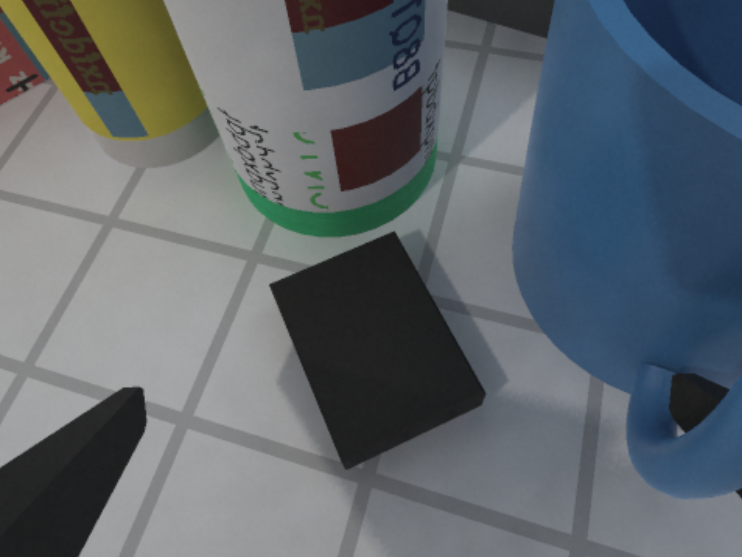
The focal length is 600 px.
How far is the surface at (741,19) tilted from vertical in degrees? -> 3
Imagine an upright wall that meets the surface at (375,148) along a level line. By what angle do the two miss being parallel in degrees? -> 0
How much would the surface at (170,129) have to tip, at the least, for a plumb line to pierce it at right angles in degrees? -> 89
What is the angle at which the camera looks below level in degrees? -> 64
